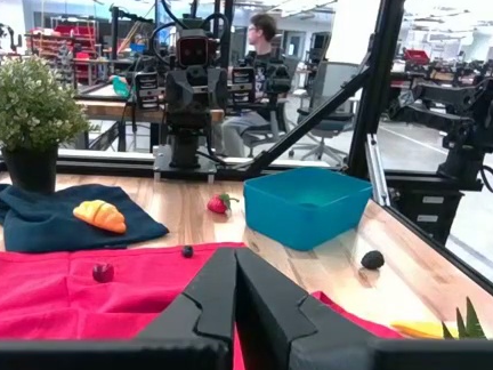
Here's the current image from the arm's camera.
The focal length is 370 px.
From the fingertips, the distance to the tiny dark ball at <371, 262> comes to 16.3 inches.
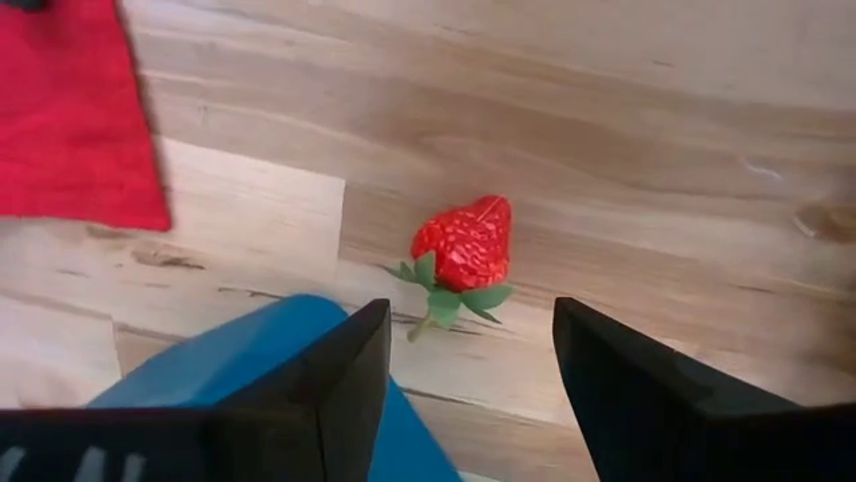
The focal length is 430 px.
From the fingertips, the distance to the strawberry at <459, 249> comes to 1.0 inches.
